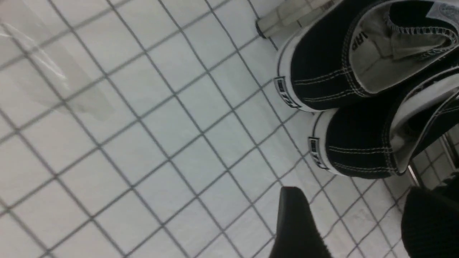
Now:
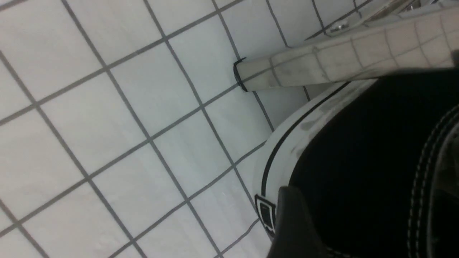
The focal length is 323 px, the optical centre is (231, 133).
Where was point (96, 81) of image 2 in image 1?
[176, 38]
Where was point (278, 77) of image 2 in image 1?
[282, 21]
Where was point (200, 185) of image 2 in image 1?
[241, 101]
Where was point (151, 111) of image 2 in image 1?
[207, 55]
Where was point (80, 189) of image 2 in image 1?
[173, 101]
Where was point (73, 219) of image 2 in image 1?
[171, 119]
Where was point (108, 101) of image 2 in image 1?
[183, 49]
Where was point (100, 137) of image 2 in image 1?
[181, 70]
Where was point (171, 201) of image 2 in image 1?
[224, 111]
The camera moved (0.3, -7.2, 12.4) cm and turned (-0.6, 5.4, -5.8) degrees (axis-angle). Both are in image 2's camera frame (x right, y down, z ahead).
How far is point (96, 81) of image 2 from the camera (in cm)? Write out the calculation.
Match in image 1: (176, 38)
Lens distortion: small
With the camera's turn undone = (176, 38) rotated by (0.6, -5.4, 5.8) degrees = (154, 26)
Disparity in x = 154 - 96 = 58 px
Pixels from centre = 154 - 231 = -77 px
Depth = (focal length * move right - pixels from centre * move ahead) / disparity = (323 * 0.3 - (-77) * 12.4) / 58 = (96.9 - (-954.8)) / 58 = 1051.7 / 58 = 18.1 cm
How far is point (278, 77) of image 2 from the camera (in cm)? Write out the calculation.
Match in image 1: (282, 21)
Lens distortion: small
With the camera's turn undone = (282, 21) rotated by (0.6, -5.4, 5.8) degrees = (262, 23)
Disparity in y = 23 - 77 = -54 px
Pixels from centre = 23 - 133 = -110 px
Depth = (focal length * move down - pixels from centre * move ahead) / disparity = (323 * (-7.2) - (-110) * 12.4) / (-54) = (-2325.6 - (-1364)) / (-54) = -961.6 / (-54) = 17.8 cm
